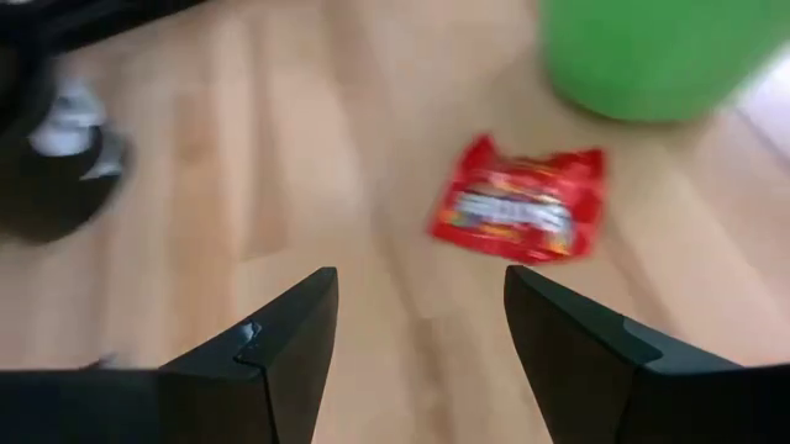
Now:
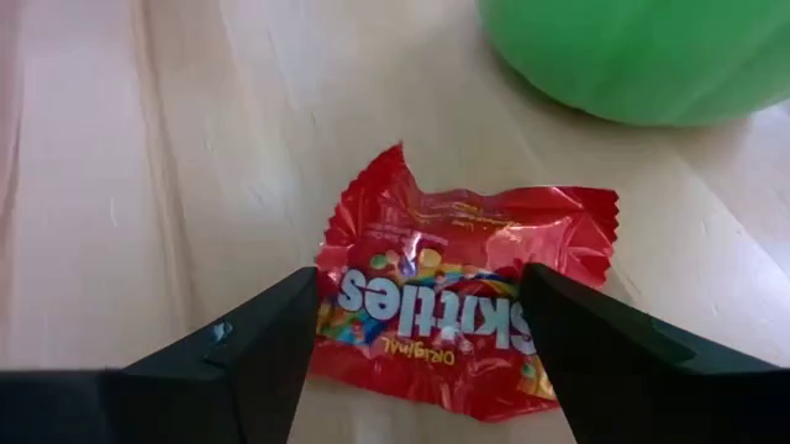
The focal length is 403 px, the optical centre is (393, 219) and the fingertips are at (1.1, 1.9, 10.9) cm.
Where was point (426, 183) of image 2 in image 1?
[504, 150]
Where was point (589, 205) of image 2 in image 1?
[595, 163]
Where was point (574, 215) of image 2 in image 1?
[585, 165]
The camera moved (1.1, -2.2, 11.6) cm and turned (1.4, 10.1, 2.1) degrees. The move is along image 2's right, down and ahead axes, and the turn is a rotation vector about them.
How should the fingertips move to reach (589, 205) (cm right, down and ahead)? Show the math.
Same point in image 1: (595, 163)
Lens distortion: small
With the camera's turn undone = (595, 163) rotated by (-1.4, -10.1, -2.1) degrees = (510, 171)
Parallax in x = 510 - 589 = -79 px
Pixels from centre = 510 - 393 = 117 px
Depth = (focal length · move right - pixels from centre · move ahead) / parallax = (403 · 1.1 - 117 · 11.6) / (-79) = (443.3 - 1357.2) / (-79) = -913.9 / (-79) = 11.6 cm
Right of the camera = (x - centre x) · depth / focal length = (589 - 393) · 11.6 / 403 = 5.6 cm
Down from the camera = (y - centre y) · depth / focal length = (205 - 219) · 11.6 / 403 = -0.4 cm
From the fingertips = (right, down, depth) - fingertips = (5.6, -0.4, 11.6) - (1.1, 1.9, 10.9) = (4.5, -2.3, 0.7) cm
Between the fingers? no
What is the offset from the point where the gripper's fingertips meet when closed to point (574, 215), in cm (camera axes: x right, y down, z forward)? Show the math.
Same point in image 1: (585, 165)
Lens distortion: small
With the camera's turn undone = (585, 165) rotated by (-1.4, -10.1, -2.1) degrees = (502, 173)
Parallax in x = 502 - 574 = -72 px
Pixels from centre = 502 - 393 = 109 px
Depth = (focal length · move right - pixels from centre · move ahead) / parallax = (403 · 1.1 - 109 · 11.6) / (-72) = (443.3 - 1264.4) / (-72) = -821.1 / (-72) = 11.4 cm
Right of the camera = (x - centre x) · depth / focal length = (574 - 393) · 11.4 / 403 = 5.1 cm
Down from the camera = (y - centre y) · depth / focal length = (215 - 219) · 11.4 / 403 = -0.1 cm
From the fingertips = (right, down, depth) - fingertips = (5.1, -0.1, 11.4) - (1.1, 1.9, 10.9) = (4.0, -2.0, 0.5) cm
Between the fingers? maybe
